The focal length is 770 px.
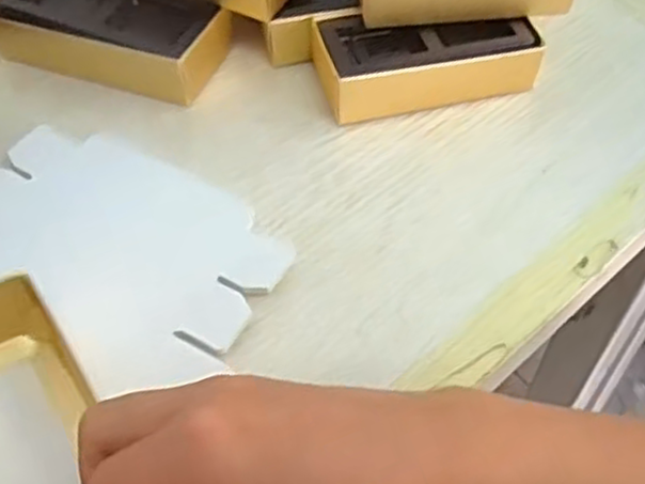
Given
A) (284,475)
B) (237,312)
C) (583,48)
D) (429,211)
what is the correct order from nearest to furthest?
1. (284,475)
2. (237,312)
3. (429,211)
4. (583,48)

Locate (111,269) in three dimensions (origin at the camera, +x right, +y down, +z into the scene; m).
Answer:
(-0.091, 0.012, 0.349)

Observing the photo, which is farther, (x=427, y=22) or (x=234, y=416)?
(x=427, y=22)

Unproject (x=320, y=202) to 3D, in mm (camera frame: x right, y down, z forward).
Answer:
(0, -19, 372)

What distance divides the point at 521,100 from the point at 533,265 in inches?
4.23

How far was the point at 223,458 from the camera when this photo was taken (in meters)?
0.227

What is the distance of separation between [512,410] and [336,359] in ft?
0.298

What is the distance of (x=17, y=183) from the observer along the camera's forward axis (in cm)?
38.3

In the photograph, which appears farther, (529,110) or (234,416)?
(529,110)

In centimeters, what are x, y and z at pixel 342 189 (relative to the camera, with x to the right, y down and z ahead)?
(1.0, -2.6, 37.8)

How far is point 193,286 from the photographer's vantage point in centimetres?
34.2

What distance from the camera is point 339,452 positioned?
23.1cm

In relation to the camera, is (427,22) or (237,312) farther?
(427,22)

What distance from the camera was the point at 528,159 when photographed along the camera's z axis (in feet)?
1.278

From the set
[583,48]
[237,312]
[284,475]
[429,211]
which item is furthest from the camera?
[583,48]

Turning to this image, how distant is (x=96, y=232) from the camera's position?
36.3cm

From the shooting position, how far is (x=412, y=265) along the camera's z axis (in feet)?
1.158

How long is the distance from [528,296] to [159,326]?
160 millimetres

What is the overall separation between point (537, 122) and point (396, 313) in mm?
143

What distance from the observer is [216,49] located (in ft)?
1.403

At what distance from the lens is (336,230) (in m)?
0.363

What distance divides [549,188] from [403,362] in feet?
0.410

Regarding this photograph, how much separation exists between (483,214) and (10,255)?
8.52 inches
